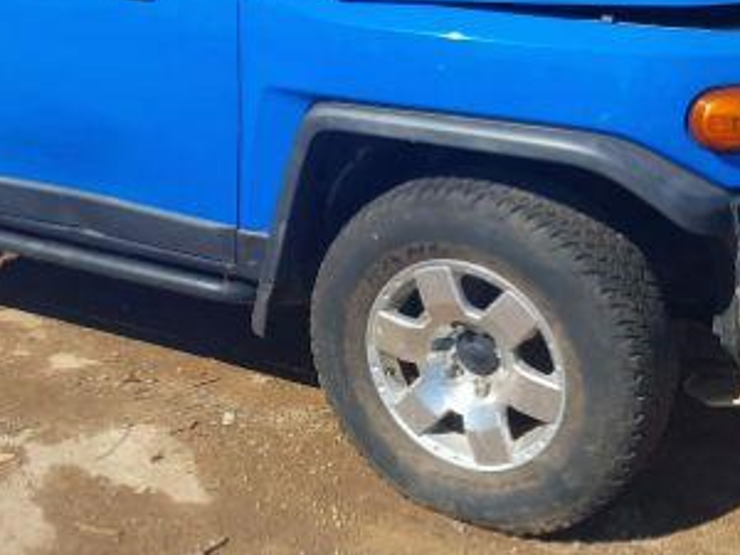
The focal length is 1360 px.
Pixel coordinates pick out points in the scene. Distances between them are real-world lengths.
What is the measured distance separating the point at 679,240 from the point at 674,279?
12 cm

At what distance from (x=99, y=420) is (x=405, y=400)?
106 centimetres

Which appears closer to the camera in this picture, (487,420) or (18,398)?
(487,420)

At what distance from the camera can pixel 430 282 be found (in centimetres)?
330

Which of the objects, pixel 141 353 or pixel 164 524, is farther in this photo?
pixel 141 353

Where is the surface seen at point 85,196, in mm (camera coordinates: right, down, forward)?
(-818, -233, 3868)

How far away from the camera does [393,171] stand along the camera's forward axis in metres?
3.54

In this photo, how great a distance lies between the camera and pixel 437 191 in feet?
10.7

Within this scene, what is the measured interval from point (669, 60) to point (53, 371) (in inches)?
90.7

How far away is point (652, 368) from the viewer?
3.15m

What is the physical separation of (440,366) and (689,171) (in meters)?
0.80

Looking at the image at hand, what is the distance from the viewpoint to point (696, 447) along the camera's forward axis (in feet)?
12.9

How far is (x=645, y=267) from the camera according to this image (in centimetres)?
315

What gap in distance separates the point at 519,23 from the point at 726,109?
0.49 meters

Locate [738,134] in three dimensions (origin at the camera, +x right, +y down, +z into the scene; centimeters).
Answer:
(80, -31, 297)

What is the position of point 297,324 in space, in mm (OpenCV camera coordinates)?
(-249, 158, 4650)

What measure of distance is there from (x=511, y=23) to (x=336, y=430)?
1.42 m

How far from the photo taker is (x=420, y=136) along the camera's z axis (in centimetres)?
318

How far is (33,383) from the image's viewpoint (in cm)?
425

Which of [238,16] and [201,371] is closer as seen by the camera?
[238,16]

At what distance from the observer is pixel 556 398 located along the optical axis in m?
3.26
